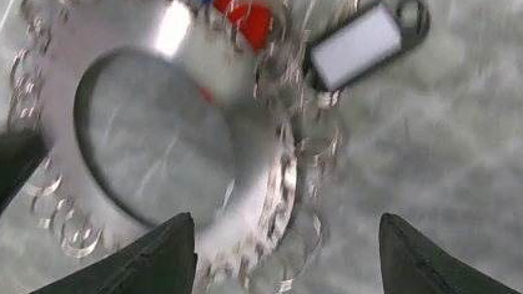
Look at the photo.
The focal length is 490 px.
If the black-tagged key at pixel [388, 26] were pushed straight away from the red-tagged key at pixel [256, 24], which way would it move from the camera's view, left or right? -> Right.
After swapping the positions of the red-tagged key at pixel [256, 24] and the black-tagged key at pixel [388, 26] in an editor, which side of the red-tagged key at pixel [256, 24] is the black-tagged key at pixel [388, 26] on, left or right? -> Left.
